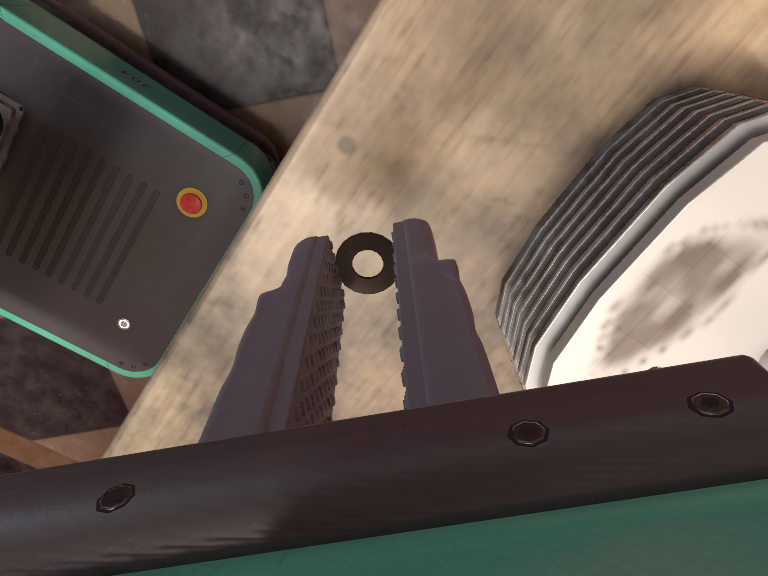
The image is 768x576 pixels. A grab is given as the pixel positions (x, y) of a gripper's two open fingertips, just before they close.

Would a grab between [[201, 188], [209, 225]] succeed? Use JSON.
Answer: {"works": false, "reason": "slips"}

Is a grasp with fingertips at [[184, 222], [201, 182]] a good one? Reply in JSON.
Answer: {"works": true}

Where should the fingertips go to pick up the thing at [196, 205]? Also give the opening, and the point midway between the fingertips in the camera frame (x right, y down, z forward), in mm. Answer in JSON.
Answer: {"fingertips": [[178, 189], [206, 214]], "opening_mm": 56, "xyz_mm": [-298, -134, 905]}

